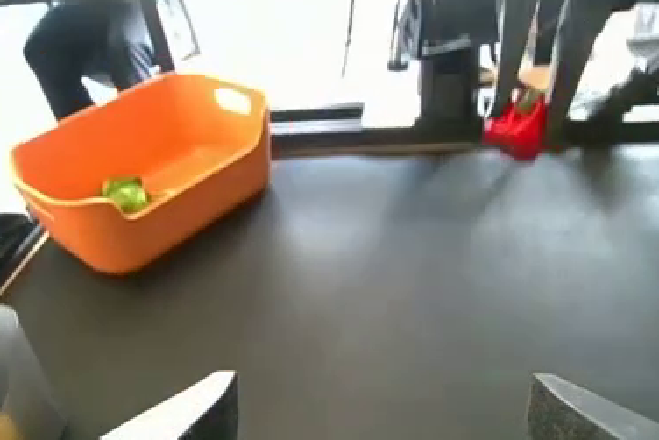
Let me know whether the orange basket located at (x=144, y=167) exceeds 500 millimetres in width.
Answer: No.
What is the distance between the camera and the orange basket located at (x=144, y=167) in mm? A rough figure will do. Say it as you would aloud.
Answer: Five hundred thirty-seven millimetres.
